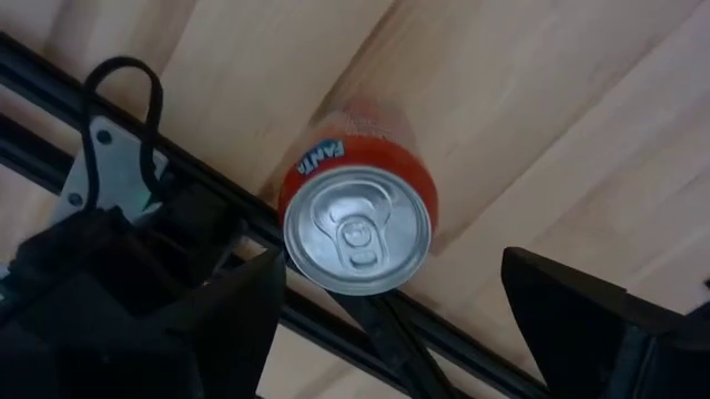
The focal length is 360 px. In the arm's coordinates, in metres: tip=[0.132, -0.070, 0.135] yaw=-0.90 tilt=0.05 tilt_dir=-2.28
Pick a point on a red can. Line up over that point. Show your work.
Red can: pixel (358, 212)
Spot straight below the gripper: (385, 233)
Offset right in the image ≈ -0.009 m
Offset up in the image ≈ 0.007 m
Image right, in the arm's axes = (cos(yaw), sin(yaw)) = (cos(-0.90), sin(-0.90)) = (0.622, -0.783)
Image up, in the arm's axes = (-sin(yaw), cos(yaw)) = (0.783, 0.622)
Move = offset right × image right + offset up × image up = -0.009 × (0.622, -0.783) + 0.007 × (0.783, 0.622) = (0.000, 0.011) m
New position = tip + move = (0.132, -0.070) + (0.000, 0.011) = (0.132, -0.059) m
Distance to move = √(0.000² + 0.011²) = 0.011 m
Lined up to begin with (within 0.02 m)? 0.011 < 0.02, so yes
